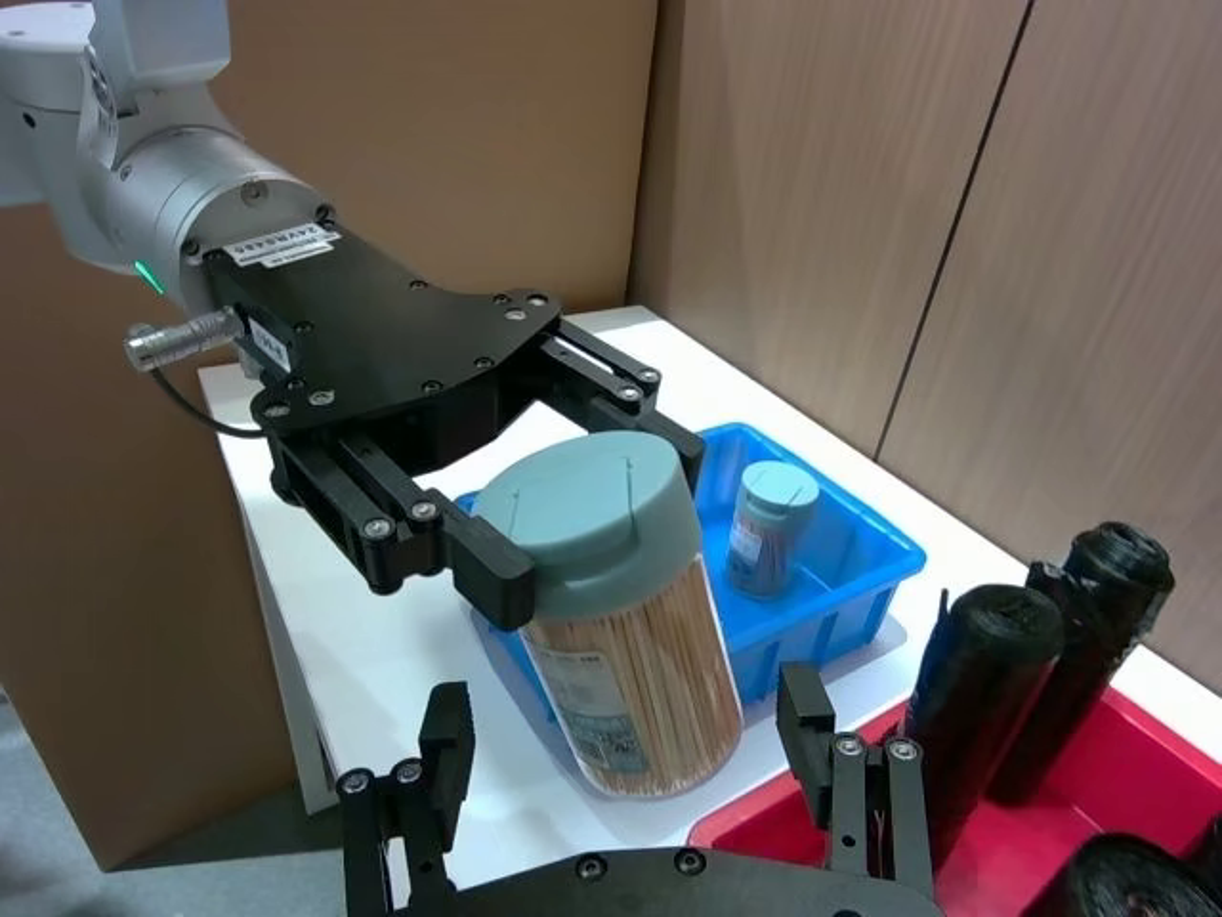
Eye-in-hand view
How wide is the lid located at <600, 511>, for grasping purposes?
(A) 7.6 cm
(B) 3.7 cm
B
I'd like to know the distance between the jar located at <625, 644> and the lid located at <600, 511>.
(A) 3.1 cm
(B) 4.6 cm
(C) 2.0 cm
A
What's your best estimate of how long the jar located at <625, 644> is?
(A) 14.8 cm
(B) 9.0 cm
B
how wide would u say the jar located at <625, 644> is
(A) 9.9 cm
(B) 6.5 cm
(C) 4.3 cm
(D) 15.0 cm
C
